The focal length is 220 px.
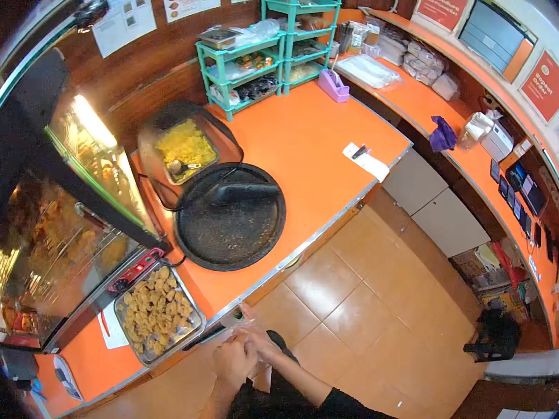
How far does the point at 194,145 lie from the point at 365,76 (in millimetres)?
870

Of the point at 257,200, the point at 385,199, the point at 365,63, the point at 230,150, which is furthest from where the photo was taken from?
the point at 385,199

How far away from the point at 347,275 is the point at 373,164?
35.26 inches

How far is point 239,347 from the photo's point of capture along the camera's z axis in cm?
35.3

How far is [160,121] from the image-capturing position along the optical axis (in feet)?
2.464

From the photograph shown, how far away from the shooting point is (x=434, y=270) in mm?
1367

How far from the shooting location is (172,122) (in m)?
0.764

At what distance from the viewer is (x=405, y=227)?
5.027 feet

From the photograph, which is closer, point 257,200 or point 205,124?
point 257,200

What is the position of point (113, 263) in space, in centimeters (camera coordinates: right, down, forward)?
(-46.3, 14.5, 44.7)

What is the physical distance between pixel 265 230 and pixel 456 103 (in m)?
1.423

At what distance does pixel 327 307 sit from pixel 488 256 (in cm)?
133.9

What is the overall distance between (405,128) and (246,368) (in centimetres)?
146.6

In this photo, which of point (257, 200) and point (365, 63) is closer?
point (257, 200)

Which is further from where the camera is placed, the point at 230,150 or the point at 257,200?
the point at 230,150

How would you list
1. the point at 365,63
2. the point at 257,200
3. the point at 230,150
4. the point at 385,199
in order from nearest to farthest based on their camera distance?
1. the point at 257,200
2. the point at 230,150
3. the point at 365,63
4. the point at 385,199

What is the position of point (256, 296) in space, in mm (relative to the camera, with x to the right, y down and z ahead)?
(-136, 490, 1136)

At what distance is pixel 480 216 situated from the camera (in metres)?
0.890

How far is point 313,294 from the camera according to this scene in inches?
52.85

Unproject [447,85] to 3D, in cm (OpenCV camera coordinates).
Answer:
(105.1, -80.4, 87.3)

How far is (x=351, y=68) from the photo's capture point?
35.33 inches

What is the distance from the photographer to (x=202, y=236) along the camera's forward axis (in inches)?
24.12

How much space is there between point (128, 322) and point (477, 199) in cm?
169.0
